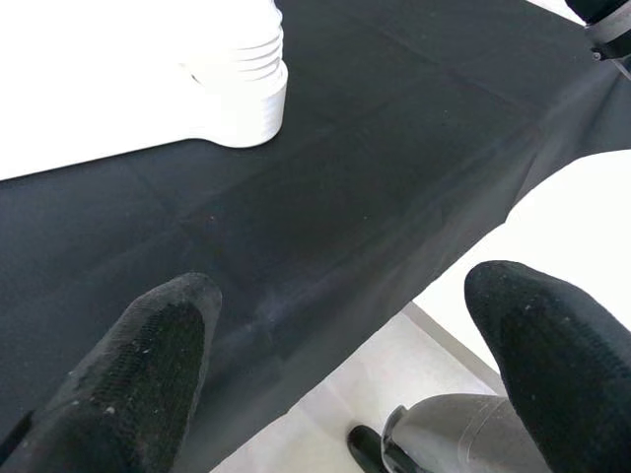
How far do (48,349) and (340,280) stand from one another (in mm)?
155

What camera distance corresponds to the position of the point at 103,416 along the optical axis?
57 millimetres

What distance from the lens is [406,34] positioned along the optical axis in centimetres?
38.8

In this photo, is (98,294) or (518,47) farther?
(518,47)

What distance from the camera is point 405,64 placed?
14.21 inches

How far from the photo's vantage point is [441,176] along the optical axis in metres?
0.295

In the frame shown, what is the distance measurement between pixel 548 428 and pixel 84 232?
0.241 meters

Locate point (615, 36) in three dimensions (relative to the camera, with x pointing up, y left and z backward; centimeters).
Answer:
(11.0, -16.3, -22.1)

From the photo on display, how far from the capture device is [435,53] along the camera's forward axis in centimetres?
37.7

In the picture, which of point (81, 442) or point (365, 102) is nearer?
point (81, 442)

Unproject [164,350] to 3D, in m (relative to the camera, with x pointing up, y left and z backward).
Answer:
(-0.020, 0.027, -0.071)

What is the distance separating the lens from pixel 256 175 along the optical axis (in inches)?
10.45

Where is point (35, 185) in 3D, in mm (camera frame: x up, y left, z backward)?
(31, 174, -244)

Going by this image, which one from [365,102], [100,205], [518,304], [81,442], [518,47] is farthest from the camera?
[518,47]

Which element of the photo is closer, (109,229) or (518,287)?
(518,287)

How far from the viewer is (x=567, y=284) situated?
0.250 feet

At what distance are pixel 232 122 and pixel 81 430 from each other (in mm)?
239

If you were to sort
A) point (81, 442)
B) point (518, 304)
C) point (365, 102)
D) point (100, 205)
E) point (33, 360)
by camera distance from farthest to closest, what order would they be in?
point (365, 102)
point (100, 205)
point (33, 360)
point (518, 304)
point (81, 442)

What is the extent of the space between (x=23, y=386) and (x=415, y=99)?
32.3 centimetres

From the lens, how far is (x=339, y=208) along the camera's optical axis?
0.864ft

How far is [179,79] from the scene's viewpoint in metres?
0.260

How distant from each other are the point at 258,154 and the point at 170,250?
90mm
